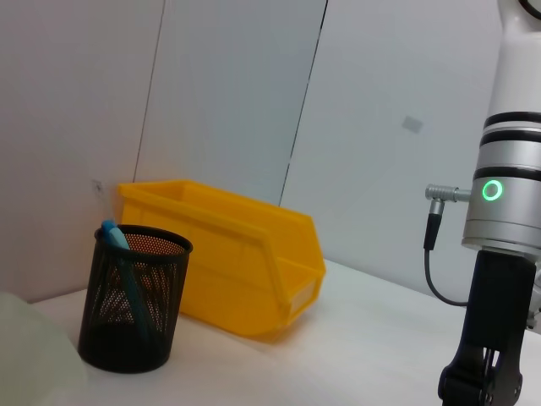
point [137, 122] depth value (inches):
23
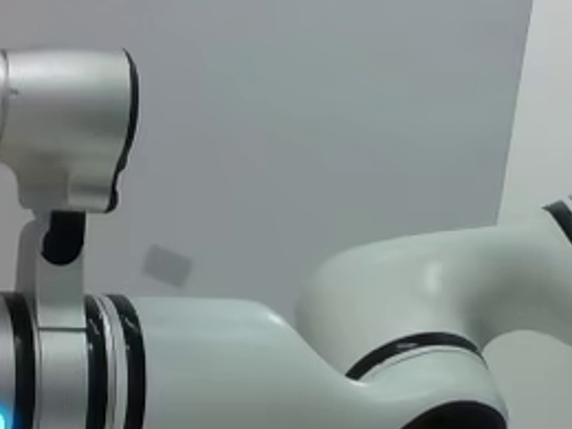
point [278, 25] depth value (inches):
34
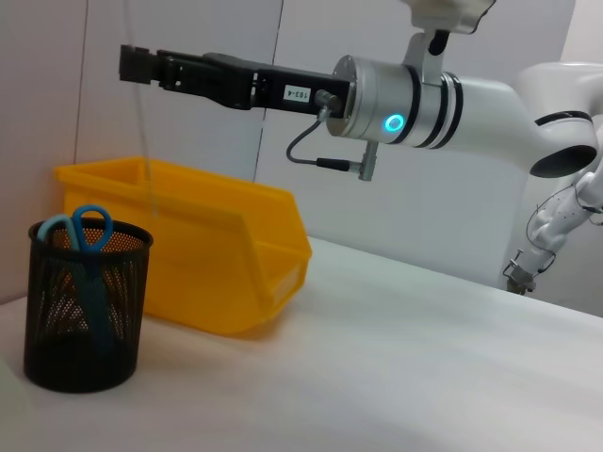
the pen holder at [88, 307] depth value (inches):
15
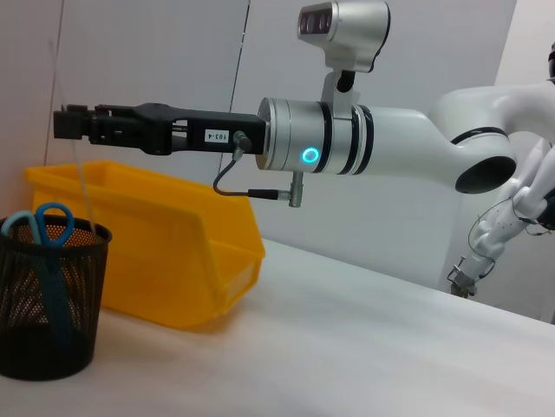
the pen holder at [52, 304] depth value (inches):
15
